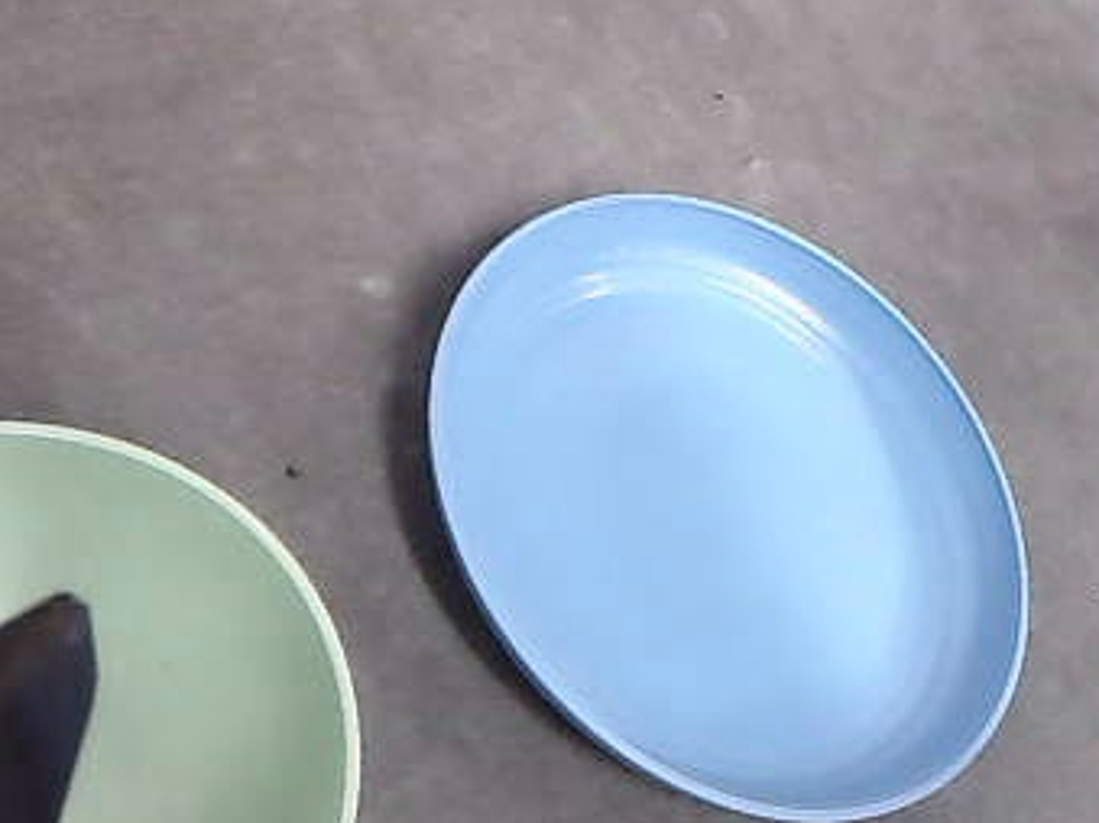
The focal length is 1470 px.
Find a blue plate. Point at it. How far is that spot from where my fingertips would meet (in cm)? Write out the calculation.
Where the fingertips would meet: pixel (655, 627), depth ≈ 12.3 cm
Blue plate: pixel (724, 490), depth ≈ 45.3 cm
Forward = object depth − fingertip depth = 45.3 − 12.3 = 33.0 cm
Right of the fingertips ≈ 2.4 cm
Down from the fingertips ≈ 3.8 cm
Total distance = √(forward² + right² + down²) = √(33.0² + 2.4² + 3.8²) = 33.3 cm
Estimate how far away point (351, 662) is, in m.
0.373
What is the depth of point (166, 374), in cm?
39.4
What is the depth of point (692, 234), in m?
0.490
